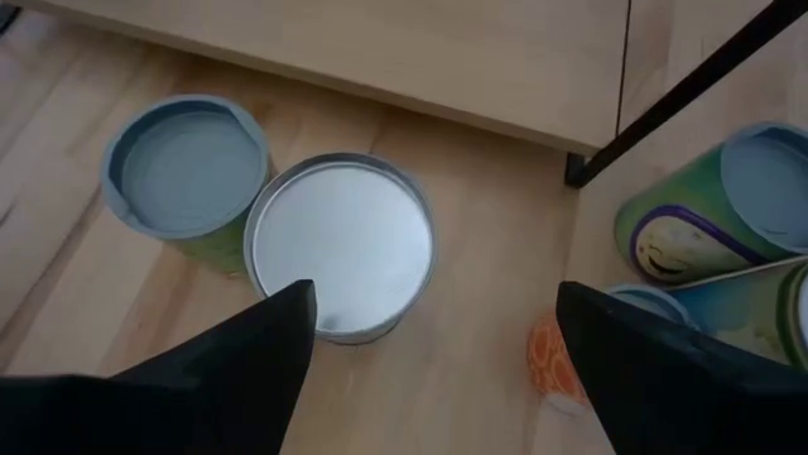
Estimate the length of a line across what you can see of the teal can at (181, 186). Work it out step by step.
True size ≈ 6.6 cm
Endpoints: (167, 242), (205, 95)
Apparent size = √((205 - 167)² + (242 - 95)²) = 152 px
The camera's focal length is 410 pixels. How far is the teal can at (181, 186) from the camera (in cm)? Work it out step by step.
Distance = focal length · true size / apparent size = 410 · 6.6 / 152 = 17.8 cm
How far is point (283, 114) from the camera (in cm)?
27.0
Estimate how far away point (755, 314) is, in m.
0.168
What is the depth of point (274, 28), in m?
0.239
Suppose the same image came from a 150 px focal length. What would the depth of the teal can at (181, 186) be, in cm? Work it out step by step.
Distance = focal length · true size / apparent size = 150 · 6.6 / 152 = 6.5 cm
